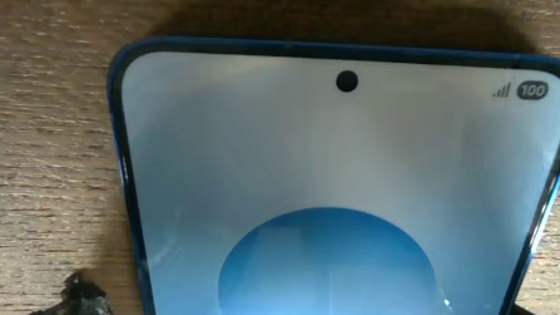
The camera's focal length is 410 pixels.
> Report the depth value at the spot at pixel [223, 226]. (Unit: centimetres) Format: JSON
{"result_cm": 7.4}
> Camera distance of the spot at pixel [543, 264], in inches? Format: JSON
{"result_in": 3.4}
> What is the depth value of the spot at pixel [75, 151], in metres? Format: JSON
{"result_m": 0.083}
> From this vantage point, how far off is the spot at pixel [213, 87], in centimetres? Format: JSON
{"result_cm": 6.4}
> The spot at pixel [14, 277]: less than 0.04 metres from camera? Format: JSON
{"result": false}
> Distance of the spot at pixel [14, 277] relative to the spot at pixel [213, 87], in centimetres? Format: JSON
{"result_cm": 7.2}
